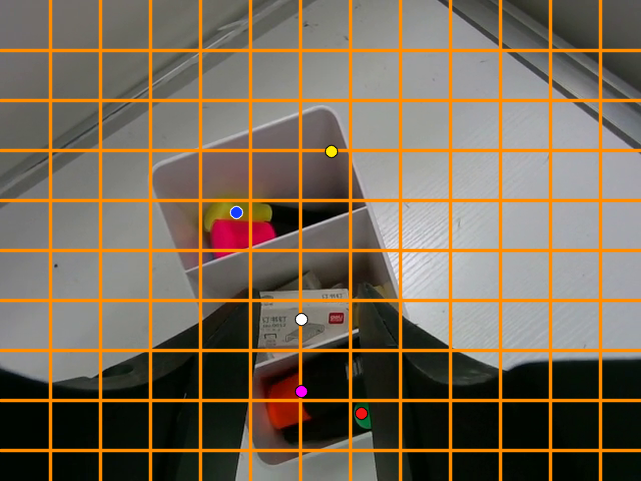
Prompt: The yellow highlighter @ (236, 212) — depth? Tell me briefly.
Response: The yellow highlighter @ (236, 212) sits about 220mm away.

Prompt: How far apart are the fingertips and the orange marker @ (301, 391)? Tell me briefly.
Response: Something like 88mm.

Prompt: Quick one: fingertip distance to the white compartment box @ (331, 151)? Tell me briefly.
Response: Around 93mm to the white compartment box @ (331, 151).

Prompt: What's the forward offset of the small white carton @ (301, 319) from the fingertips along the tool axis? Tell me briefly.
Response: About 29mm, forward only.

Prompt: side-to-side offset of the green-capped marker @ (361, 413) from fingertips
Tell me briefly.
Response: From here, 24mm right.

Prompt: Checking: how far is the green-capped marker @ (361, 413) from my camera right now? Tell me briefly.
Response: About 197mm.

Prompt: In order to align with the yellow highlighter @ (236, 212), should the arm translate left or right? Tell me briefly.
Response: My answer: left.

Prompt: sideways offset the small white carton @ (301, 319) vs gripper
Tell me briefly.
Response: My estimate is 7mm left.

